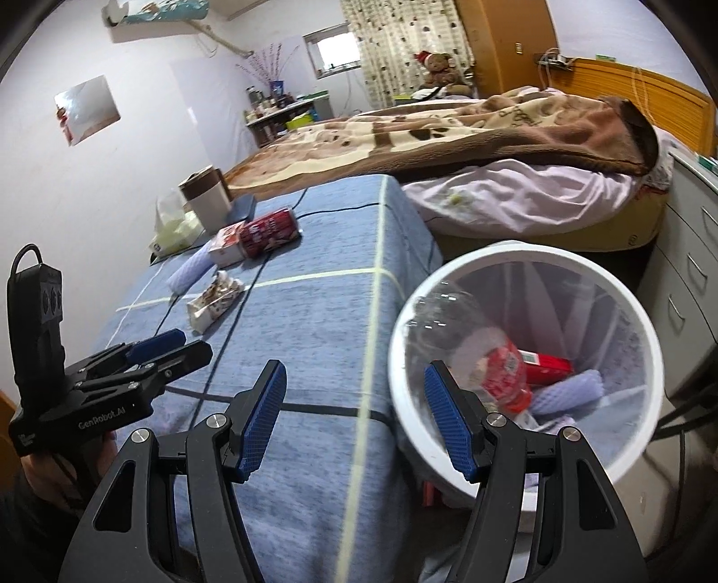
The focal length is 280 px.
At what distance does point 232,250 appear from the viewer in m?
0.38

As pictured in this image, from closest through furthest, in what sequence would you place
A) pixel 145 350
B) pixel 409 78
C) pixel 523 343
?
pixel 145 350 < pixel 523 343 < pixel 409 78

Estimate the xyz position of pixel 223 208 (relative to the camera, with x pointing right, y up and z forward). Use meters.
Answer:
(-0.269, 0.189, 0.517)

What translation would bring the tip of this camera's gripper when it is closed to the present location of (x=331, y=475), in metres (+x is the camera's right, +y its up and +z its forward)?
(-0.014, -0.080, 0.025)

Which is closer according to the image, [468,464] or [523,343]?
[468,464]

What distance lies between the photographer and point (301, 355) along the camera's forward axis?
0.773ft

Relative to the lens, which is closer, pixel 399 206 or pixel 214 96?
pixel 399 206

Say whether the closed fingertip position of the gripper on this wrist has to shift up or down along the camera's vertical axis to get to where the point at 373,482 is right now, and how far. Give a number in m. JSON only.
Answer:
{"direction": "down", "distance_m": 0.082}

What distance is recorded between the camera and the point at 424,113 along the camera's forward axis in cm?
114.5

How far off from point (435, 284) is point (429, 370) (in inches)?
5.62

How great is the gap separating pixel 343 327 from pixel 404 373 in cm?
7.7

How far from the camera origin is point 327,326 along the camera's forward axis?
0.828 ft

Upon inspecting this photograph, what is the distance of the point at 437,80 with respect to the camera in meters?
1.78

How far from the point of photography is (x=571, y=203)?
1.408 ft

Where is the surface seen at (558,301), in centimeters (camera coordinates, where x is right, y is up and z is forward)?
(22.6, -0.3, 24.1)

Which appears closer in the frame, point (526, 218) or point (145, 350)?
point (145, 350)

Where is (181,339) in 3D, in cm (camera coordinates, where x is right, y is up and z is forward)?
(-15.2, -3.7, 21.3)

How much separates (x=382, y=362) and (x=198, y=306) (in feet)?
0.75

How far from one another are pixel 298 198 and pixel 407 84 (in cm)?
236.4

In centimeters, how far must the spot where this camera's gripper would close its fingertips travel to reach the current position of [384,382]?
8.1

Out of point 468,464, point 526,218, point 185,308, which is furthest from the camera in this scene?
point 526,218

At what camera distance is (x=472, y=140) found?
509 millimetres

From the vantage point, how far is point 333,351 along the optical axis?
0.23m

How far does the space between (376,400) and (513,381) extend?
0.11 metres

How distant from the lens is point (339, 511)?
134 mm

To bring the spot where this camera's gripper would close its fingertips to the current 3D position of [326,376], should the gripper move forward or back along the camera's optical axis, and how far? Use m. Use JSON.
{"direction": "forward", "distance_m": 0.084}

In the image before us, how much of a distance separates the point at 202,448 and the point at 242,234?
343 millimetres
